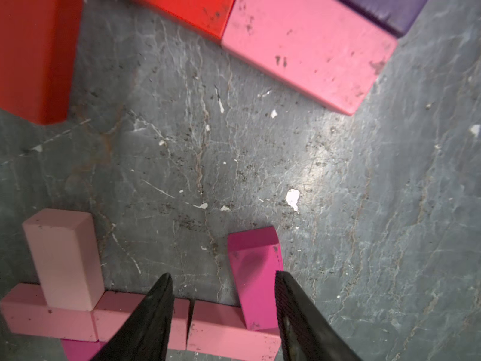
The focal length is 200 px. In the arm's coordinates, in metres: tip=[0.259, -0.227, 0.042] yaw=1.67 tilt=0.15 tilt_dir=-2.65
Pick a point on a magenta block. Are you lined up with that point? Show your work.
Magenta block: at (252, 268)
Going straight down, the gripper lands at: (226, 260)
Offset right in the image ≈ 0.015 m
Offset up in the image ≈ -0.004 m
Image right, in the arm's axes = (cos(yaw), sin(yaw)) = (cos(1.67), sin(1.67)) = (-0.099, 0.995)
Image up, in the arm's axes = (-sin(yaw), cos(yaw)) = (-0.995, -0.099)
Move = offset right × image right + offset up × image up = 0.015 × (-0.099, 0.995) + (-0.004) × (-0.995, -0.099) = (0.002, 0.015) m
New position = tip + move = (0.259, -0.227) + (0.002, 0.015) = (0.261, -0.212) m
Length of the move = √(0.002² + 0.015²) = 0.015 m
Lined up (within 0.02 m)? 0.015 < 0.02, so yes
